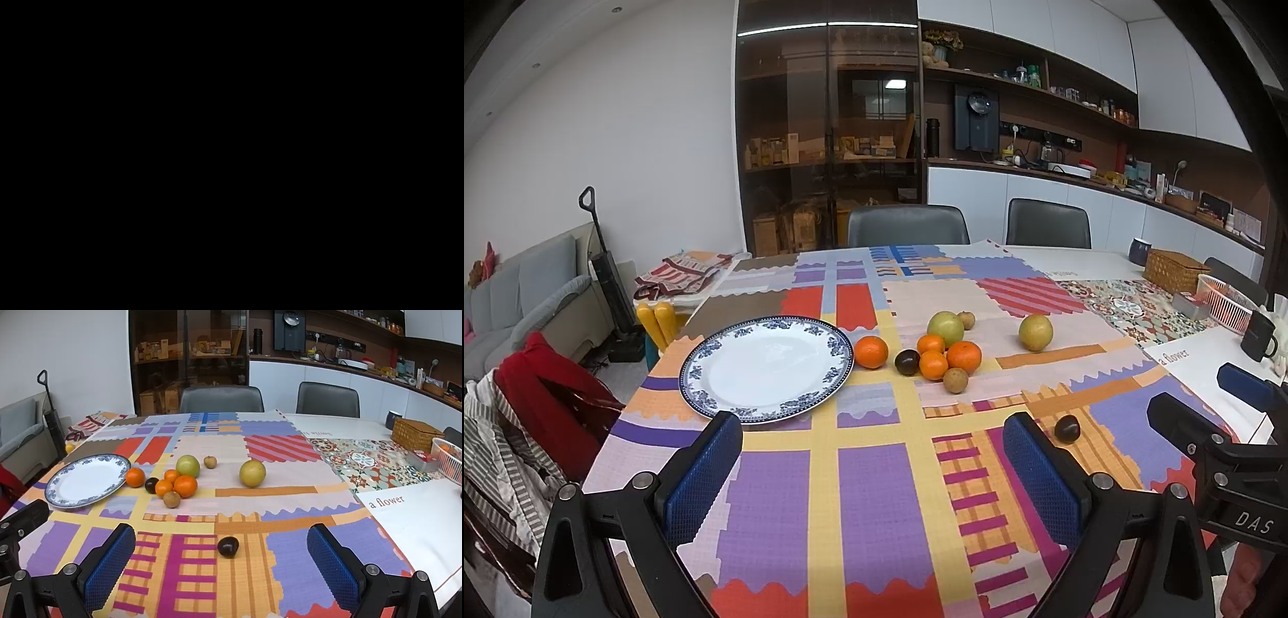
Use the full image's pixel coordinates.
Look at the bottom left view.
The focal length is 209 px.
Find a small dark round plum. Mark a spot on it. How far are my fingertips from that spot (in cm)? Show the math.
Where the fingertips would meet: at (223, 520), depth ≈ 12.9 cm
Small dark round plum: at (228, 546), depth ≈ 24.1 cm
Forward = object depth - fingertip depth = 24.1 - 12.9 = 11.2 cm
Right of the fingertips ≈ 0.7 cm
Down from the fingertips ≈ 6.6 cm
Straight-line distance = √(forward² + right² + down²) = √(11.2² + 0.7² + 6.6²) = 13.0 cm
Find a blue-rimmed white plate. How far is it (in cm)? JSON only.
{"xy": [59, 497], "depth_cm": 32.6}
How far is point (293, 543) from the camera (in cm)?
26.4
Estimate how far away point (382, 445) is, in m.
0.579
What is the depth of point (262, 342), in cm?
149.8
